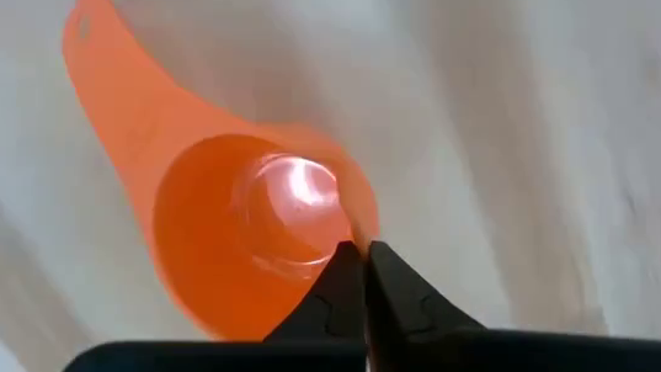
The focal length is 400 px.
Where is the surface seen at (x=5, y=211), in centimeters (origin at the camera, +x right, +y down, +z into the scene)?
(-13.4, 1.0, 15.6)

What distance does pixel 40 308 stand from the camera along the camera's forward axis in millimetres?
170

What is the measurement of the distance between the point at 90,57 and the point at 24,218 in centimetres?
7.4

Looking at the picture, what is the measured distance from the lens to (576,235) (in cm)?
18.6

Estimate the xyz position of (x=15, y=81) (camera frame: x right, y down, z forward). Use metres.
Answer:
(-0.118, -0.039, 0.143)

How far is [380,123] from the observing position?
16.3cm

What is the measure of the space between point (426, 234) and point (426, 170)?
3.0 centimetres

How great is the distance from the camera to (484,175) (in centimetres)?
17.5

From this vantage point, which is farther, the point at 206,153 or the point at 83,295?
the point at 83,295

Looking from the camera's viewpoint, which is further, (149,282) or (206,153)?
(149,282)

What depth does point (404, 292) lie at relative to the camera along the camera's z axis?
7.4 centimetres

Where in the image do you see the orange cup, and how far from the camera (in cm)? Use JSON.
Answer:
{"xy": [244, 233], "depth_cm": 15.9}

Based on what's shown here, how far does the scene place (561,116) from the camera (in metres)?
0.170

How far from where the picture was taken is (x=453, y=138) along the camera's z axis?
0.553 ft

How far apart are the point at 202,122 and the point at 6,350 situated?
144mm

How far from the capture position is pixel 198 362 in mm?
33

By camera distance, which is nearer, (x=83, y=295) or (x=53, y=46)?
(x=53, y=46)
